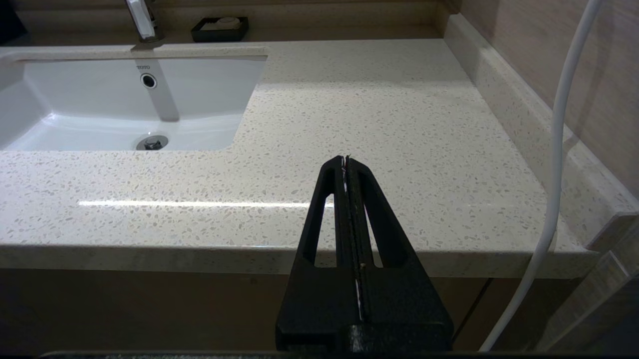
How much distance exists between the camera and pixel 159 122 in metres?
0.639

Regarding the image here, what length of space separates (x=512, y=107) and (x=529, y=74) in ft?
0.124

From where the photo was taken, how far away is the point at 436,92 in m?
0.416

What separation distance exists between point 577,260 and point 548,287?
0.066 m

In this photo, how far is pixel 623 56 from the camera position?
0.231 m

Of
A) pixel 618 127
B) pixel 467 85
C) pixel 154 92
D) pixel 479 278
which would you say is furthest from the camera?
pixel 154 92

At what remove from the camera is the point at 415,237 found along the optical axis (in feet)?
0.832

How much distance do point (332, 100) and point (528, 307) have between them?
318 mm

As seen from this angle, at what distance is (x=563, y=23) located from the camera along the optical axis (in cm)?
28.4

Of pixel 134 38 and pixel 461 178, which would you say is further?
pixel 134 38

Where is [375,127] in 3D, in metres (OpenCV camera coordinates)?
(0.061, -0.061, 0.364)

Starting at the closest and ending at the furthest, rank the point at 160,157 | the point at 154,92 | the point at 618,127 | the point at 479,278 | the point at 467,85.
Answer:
1. the point at 618,127
2. the point at 479,278
3. the point at 160,157
4. the point at 467,85
5. the point at 154,92

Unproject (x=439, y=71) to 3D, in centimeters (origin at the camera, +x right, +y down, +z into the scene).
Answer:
(17.0, -15.9, 46.1)

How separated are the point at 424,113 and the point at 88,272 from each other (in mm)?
392

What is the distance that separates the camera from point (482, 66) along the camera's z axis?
404 mm

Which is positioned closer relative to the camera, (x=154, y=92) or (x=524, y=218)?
(x=524, y=218)

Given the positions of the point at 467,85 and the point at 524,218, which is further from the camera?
the point at 467,85

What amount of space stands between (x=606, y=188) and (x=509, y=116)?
134 mm

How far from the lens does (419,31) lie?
22.92 inches

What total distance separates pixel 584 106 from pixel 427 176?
13.9 cm

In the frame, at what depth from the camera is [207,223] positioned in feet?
0.875

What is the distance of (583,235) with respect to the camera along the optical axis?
0.243 meters

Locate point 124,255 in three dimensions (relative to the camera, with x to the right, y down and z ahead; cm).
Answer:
(-16.2, 6.1, 26.1)
